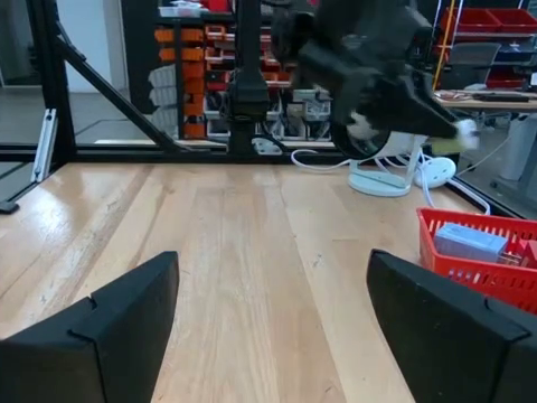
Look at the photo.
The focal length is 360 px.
- distance from fingertips to the red tray at (521, 286), in mm?
= 311
